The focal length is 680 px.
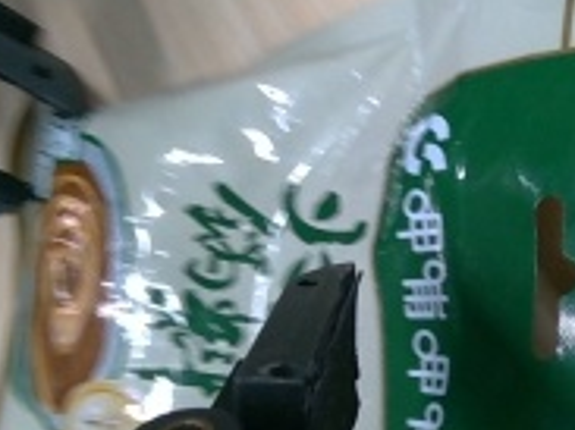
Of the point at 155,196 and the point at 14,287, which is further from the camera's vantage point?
the point at 14,287

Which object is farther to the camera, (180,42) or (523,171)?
(180,42)

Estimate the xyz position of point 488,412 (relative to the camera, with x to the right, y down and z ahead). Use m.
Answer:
(0.034, 0.034, 0.111)

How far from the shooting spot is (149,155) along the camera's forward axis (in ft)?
0.545

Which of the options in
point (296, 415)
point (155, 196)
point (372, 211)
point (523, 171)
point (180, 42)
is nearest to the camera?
point (296, 415)

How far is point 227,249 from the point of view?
0.501ft

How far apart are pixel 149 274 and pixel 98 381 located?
2.7 centimetres

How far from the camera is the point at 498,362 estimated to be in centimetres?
11.0

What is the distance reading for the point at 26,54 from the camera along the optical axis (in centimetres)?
17.5

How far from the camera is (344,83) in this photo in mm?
153

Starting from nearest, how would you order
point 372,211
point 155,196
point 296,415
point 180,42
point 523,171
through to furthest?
1. point 296,415
2. point 523,171
3. point 372,211
4. point 155,196
5. point 180,42

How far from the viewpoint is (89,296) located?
0.539ft

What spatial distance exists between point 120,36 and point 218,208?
0.268 feet

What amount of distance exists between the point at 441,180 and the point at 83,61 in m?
0.139

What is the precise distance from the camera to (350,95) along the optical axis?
5.96 inches

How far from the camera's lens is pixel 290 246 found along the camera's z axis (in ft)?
0.484

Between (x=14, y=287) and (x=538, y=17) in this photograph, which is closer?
(x=538, y=17)

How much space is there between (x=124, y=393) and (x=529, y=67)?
109 millimetres

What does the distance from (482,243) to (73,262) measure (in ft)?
0.324

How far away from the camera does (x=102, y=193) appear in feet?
0.550

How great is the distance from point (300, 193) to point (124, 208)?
0.042m

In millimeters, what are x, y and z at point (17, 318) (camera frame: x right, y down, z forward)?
(-65, 26, 181)

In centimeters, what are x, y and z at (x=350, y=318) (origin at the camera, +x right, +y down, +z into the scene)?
(0.8, 1.4, 9.0)
